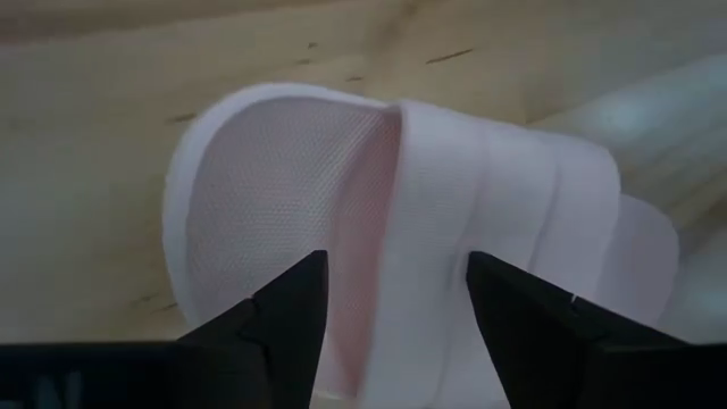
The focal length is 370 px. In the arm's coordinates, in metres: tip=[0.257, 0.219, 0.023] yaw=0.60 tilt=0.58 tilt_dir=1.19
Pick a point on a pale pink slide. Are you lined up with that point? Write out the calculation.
Pale pink slide: pixel (404, 183)
Spot straight below the gripper: (377, 264)
Gap right in the picture ≈ 0.006 m
Gap up in the picture ≈ 0.026 m
Picture right, in the arm's axes = (cos(yaw), sin(yaw)) = (cos(0.60), sin(0.60)) = (0.825, 0.565)
Picture up, in the arm's axes = (-sin(yaw), cos(yaw)) = (-0.565, 0.825)
Move = gap right * picture right + gap up * picture up = 0.006 * (0.825, 0.565) + 0.026 * (-0.565, 0.825) = (-0.010, 0.025) m
Goal = tip + move = (0.257, 0.219) + (-0.010, 0.025) = (0.247, 0.244) m
Length of the move = sqrt((-0.010)^2 + 0.025^2) = 0.027 m
Lined up (within 0.02 m)? 0.027 >= 0.02, so no
